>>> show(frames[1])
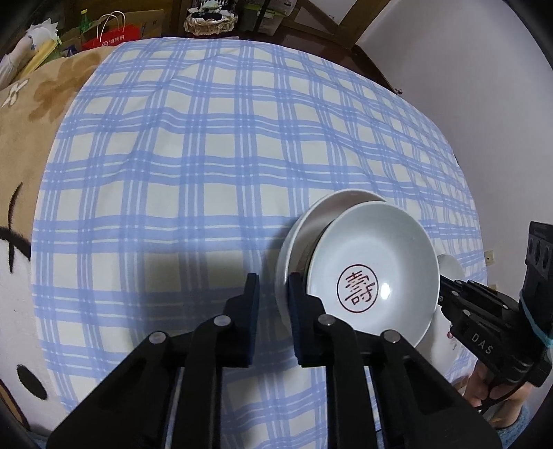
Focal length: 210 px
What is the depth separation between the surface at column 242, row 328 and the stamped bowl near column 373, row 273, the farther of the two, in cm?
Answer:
~8 cm.
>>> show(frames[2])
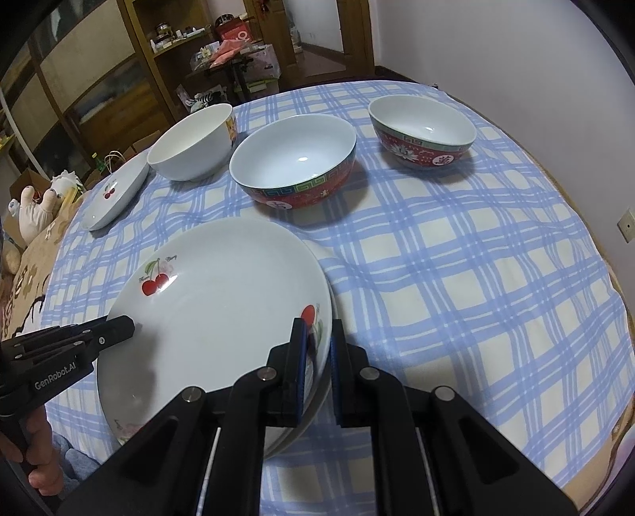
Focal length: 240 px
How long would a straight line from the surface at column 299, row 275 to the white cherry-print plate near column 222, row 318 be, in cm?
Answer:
~7 cm.
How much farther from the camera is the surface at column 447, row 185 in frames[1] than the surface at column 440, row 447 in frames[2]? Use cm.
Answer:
27 cm.
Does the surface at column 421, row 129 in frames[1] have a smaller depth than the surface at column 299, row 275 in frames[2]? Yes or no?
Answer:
No.
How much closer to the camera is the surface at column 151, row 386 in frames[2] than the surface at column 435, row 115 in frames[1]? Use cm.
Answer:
83 cm.
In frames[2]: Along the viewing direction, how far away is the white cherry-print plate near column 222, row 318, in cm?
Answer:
~16 cm.
